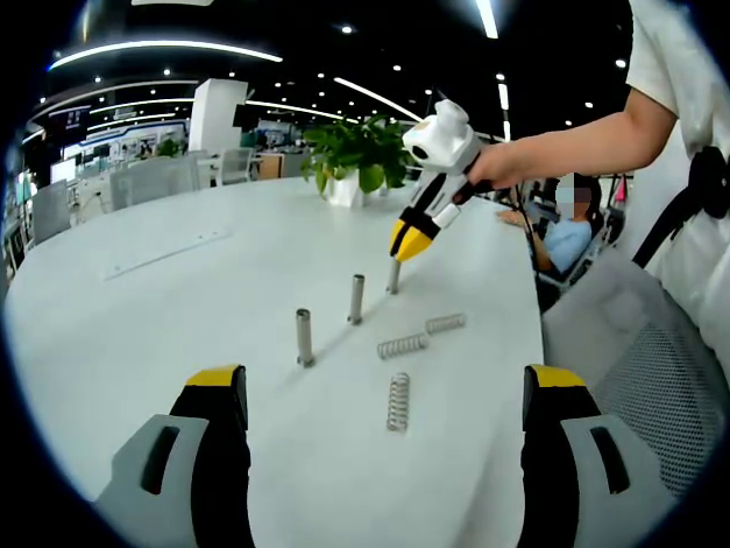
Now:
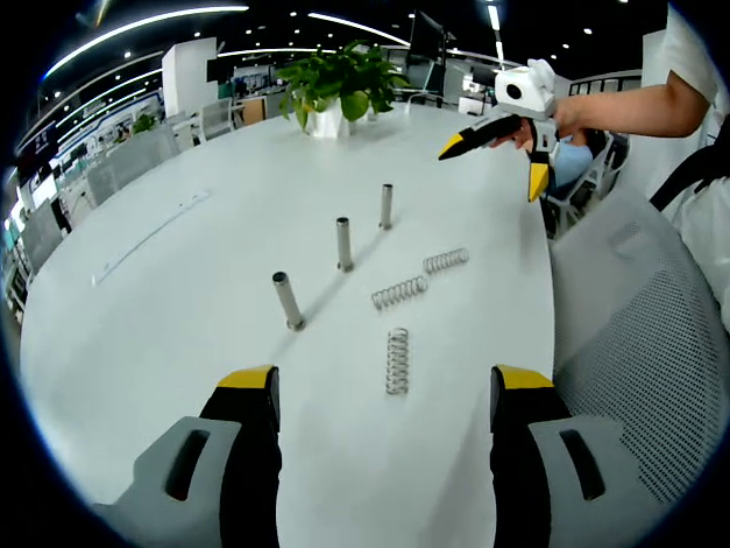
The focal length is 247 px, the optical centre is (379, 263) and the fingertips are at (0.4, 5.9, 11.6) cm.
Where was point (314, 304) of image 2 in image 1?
[324, 348]
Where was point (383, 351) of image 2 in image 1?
[386, 393]
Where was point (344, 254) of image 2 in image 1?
[355, 308]
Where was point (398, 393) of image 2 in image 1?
[398, 429]
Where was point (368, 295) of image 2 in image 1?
[374, 345]
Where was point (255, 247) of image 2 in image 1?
[271, 290]
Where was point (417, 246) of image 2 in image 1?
[420, 310]
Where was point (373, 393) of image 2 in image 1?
[375, 428]
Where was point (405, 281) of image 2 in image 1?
[409, 337]
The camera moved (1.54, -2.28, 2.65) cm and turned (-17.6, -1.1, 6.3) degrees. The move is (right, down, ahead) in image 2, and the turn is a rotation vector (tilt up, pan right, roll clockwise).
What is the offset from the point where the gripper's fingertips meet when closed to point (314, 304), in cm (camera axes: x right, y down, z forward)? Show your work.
Match in image 1: (324, 348)
Lens distortion: too large to triangulate
Estimated depth ≈ 21.7 cm
Right of the camera ≈ -5.9 cm
Down from the camera ≈ 3.8 cm
Offset = (right, down, depth) - fingertips = (-5.9, 3.8, 21.7) - (0.4, 5.9, 11.6) = (-6.3, -2.1, 10.1) cm
Between the fingers? no
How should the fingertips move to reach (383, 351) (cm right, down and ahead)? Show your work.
Match in image 1: (386, 393)
Lens distortion: too large to triangulate
Estimated depth ≈ 18.7 cm
Right of the camera ≈ 0.3 cm
Down from the camera ≈ 7.0 cm
Offset = (right, down, depth) - fingertips = (0.3, 7.0, 18.7) - (0.4, 5.9, 11.6) = (-0.1, 1.1, 7.1) cm
Between the fingers? no
